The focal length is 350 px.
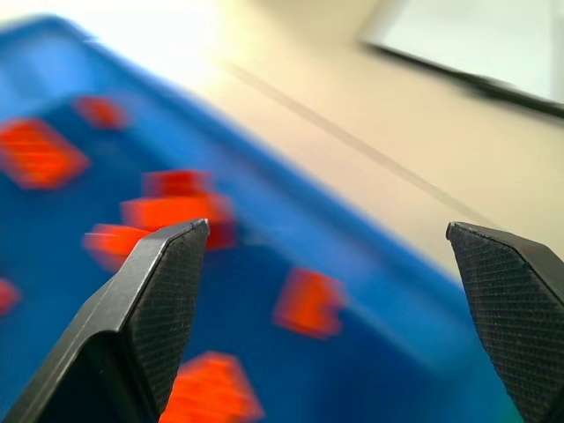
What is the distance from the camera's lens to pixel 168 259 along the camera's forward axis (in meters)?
0.07

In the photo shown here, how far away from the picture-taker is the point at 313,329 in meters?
0.18

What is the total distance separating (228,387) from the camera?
15.9cm

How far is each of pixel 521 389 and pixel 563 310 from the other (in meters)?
0.02

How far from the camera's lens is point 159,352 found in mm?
68

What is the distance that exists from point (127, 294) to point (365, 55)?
354mm

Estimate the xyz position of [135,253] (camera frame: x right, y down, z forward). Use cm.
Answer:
(-3.0, 0.9, 7.3)

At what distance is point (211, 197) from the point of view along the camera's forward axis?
21.7 cm

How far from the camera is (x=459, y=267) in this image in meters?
0.10

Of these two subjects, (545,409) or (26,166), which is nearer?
(545,409)

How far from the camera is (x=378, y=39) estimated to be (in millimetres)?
357

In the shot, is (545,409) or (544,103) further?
(544,103)

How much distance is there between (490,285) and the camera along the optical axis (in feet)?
0.27

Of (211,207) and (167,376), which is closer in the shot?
(167,376)

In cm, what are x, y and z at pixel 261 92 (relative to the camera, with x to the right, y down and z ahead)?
(-1.4, -10.5, 30.8)

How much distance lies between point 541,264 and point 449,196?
0.662 feet

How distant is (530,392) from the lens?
6.6 cm

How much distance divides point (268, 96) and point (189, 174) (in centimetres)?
12.2

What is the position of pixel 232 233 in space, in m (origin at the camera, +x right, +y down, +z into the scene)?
(-0.027, 0.013, 0.208)

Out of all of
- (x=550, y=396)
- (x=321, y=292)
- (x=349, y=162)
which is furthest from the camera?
(x=349, y=162)

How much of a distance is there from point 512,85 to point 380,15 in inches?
6.21

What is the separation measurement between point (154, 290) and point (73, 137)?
23.4 centimetres

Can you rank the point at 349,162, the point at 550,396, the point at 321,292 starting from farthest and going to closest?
the point at 349,162 > the point at 321,292 > the point at 550,396
